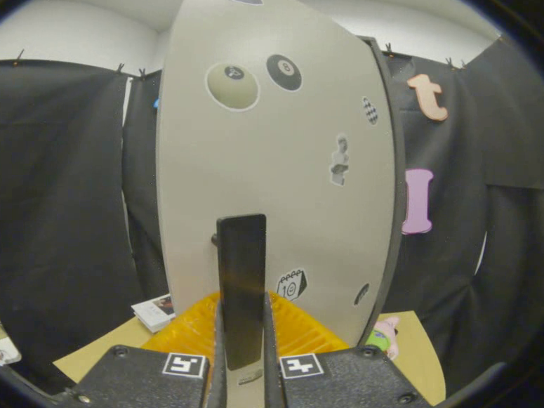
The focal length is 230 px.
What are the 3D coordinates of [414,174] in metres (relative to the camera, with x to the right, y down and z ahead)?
(0.618, -0.148, 0.848)

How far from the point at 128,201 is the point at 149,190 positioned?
166 mm

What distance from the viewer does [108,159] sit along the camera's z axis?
3.346ft

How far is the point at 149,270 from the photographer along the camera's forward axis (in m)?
1.159

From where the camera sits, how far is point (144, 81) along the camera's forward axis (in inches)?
41.00

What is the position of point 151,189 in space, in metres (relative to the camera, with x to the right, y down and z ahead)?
(-0.630, -0.090, 1.090)

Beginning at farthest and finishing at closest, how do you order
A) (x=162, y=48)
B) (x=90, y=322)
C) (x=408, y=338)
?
(x=162, y=48), (x=90, y=322), (x=408, y=338)

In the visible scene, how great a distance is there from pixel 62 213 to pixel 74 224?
0.098 meters

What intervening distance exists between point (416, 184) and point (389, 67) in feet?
2.104

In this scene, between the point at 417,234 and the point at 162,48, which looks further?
the point at 162,48

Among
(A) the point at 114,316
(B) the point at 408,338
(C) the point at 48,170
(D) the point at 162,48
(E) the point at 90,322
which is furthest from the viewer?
(D) the point at 162,48

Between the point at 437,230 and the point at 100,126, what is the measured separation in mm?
1809

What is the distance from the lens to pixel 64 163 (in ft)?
2.571

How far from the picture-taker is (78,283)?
838mm

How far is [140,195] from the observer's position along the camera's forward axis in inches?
43.33

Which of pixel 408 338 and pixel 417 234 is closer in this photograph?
pixel 408 338

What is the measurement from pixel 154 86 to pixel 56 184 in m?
0.823

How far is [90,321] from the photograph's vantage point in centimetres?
84.5

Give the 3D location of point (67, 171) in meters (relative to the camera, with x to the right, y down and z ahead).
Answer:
(-1.013, -0.205, 0.807)

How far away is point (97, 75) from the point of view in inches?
32.35

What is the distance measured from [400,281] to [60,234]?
1.697m

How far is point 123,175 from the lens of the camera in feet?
3.597

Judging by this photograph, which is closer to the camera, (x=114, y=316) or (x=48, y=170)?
(x=48, y=170)
